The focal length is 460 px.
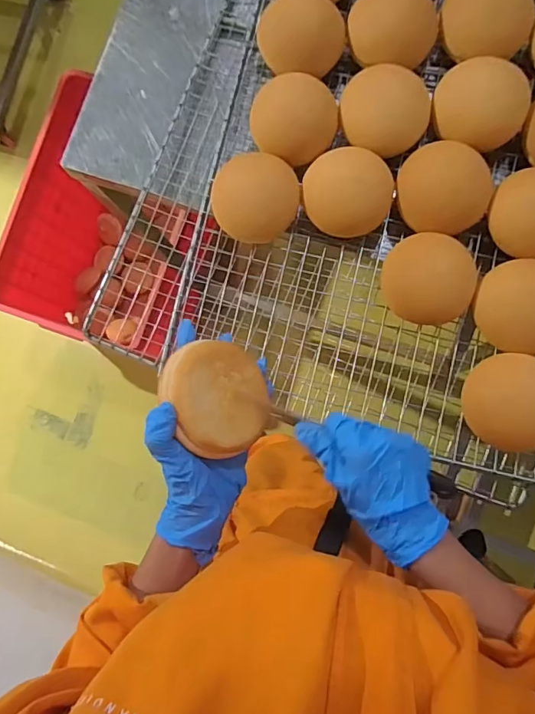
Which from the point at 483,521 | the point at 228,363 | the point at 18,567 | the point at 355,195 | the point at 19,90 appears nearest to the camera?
the point at 228,363

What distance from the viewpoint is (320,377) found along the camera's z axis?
20.51 inches

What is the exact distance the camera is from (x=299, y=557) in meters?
0.297

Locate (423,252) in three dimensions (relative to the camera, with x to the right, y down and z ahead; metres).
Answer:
(0.160, -0.106, 0.483)

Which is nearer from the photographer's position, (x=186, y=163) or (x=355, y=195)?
(x=355, y=195)

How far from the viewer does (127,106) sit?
0.622 metres

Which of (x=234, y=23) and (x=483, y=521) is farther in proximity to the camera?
(x=483, y=521)

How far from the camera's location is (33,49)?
160.4 cm

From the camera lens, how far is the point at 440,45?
567mm

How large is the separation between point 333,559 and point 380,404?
242 millimetres

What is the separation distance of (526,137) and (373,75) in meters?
0.178

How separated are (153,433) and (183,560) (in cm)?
11.8

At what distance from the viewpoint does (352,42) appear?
54.7 centimetres

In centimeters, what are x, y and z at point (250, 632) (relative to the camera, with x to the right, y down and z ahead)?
(-1.0, 15.3, 24.7)

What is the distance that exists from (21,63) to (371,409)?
69.13 inches

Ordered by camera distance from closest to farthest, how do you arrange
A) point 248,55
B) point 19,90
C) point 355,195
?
1. point 355,195
2. point 248,55
3. point 19,90

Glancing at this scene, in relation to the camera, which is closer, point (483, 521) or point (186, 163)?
point (186, 163)

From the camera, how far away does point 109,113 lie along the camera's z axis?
0.626 metres

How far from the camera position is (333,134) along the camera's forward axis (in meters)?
0.530

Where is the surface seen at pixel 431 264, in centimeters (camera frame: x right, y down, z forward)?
(16.7, -9.3, 47.9)

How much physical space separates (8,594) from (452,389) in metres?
1.311

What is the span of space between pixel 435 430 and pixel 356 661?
31.6 cm

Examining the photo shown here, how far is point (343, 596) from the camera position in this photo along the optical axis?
259 millimetres
